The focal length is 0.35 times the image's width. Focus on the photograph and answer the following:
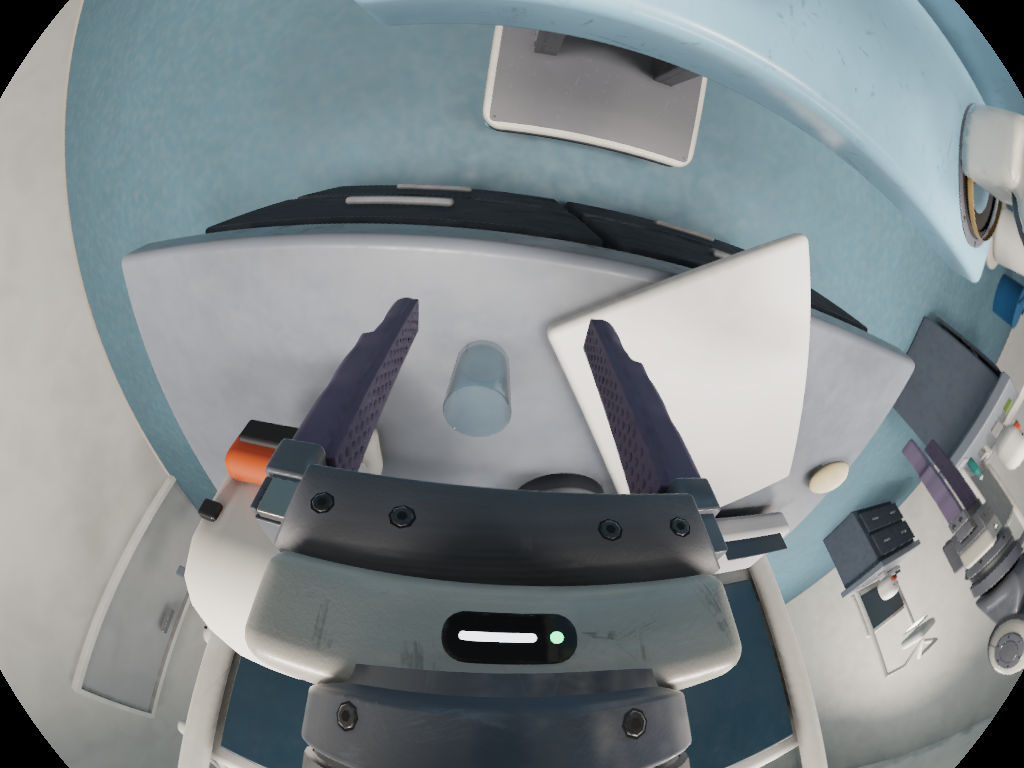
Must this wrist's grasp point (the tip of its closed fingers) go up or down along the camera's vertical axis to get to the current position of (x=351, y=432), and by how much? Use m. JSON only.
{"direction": "down", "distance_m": 0.042}

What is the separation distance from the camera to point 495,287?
355mm

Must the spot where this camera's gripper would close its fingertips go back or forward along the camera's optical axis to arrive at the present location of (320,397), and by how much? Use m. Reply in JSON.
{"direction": "back", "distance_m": 0.074}

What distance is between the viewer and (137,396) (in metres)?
1.464

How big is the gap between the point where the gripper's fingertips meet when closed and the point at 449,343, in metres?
0.238

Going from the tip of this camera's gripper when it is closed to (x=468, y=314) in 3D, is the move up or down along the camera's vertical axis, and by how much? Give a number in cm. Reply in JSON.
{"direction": "up", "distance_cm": 4.6}

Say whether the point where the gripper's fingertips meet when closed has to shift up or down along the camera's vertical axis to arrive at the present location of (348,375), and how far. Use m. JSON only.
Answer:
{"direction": "down", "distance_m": 0.026}

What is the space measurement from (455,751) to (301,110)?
137.8 centimetres

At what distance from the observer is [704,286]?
1.061 ft

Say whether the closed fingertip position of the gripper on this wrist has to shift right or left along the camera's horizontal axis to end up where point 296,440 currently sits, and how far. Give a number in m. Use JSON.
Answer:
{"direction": "left", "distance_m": 0.048}

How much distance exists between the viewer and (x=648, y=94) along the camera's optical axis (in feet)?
2.050

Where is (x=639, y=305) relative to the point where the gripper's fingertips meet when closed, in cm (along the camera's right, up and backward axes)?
(13.4, 5.1, -17.4)

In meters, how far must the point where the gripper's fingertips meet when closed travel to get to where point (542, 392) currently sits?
0.274

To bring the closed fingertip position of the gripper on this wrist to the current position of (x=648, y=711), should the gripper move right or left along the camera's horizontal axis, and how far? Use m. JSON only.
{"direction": "right", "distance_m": 0.020}

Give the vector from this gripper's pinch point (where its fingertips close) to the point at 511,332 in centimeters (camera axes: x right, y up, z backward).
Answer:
(0.3, 2.8, -22.0)

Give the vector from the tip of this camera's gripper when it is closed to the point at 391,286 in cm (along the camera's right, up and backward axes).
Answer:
(-12.4, 7.5, -18.6)

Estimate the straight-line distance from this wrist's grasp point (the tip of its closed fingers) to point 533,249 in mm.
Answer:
204

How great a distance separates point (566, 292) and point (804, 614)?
7.941m

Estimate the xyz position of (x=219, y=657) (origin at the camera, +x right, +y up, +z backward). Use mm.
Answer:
(-557, -520, -357)

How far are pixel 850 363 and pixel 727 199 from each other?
83.8 cm
